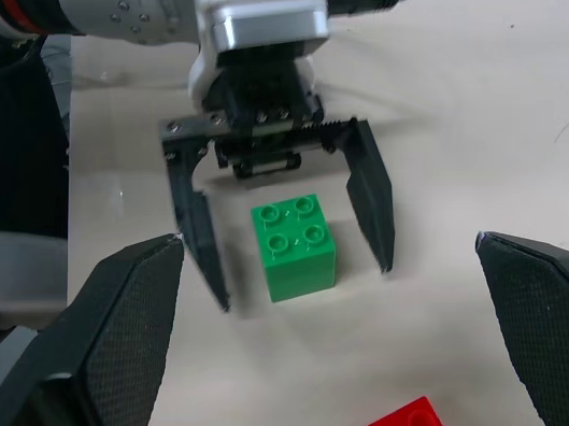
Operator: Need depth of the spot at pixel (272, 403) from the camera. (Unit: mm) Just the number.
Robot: 177
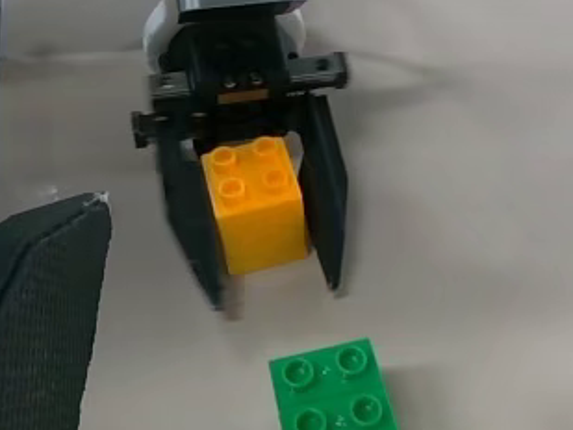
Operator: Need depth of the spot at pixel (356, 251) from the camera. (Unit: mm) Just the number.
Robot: 280
